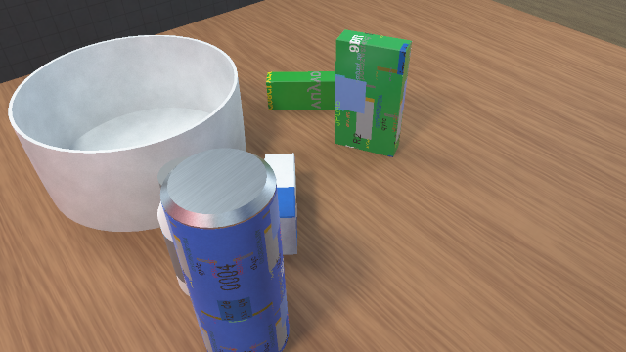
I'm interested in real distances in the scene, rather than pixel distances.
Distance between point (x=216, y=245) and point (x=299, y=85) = 29.5 centimeters
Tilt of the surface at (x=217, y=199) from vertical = 90 deg
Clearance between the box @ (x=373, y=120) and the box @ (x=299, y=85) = 3.9 centimeters
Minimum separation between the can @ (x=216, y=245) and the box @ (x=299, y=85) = 22.6 centimeters
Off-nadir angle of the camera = 48 deg
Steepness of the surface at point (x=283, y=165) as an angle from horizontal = 0 deg
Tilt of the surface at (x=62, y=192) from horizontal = 88 deg
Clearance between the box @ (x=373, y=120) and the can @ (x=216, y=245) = 17.9 centimeters
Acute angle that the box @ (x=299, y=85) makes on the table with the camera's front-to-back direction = 89 deg
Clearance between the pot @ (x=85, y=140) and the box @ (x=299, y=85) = 4.1 centimeters
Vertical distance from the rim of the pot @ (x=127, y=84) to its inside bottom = 7.7 centimeters
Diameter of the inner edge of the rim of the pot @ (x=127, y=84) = 16.9 centimeters
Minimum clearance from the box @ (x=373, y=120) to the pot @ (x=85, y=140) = 8.0 centimeters
